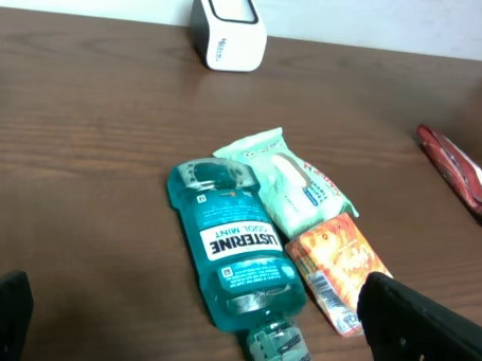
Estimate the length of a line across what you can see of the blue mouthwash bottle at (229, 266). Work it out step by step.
Real size ≈ 6.0 cm
Edge pixels: (200, 278), (282, 247)
Apparent size = √((282 - 200)² + (278 - 247)²) = 88 px
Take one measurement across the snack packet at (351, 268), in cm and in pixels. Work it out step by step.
Real size ≈ 5.2 cm
Edge pixels: (315, 295), (374, 252)
Apparent size = √((374 - 315)² + (295 - 252)²) = 73 px
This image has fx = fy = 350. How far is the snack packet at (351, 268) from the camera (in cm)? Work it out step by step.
Distance = focal length × real size / apparent size = 350 × 5.2 / 73 = 24.9 cm
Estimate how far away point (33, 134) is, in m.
0.32
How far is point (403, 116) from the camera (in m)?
0.51
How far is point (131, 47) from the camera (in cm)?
48.8
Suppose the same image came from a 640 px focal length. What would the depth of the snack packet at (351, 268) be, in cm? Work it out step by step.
Distance = focal length × real size / apparent size = 640 × 5.2 / 73 = 45.6 cm
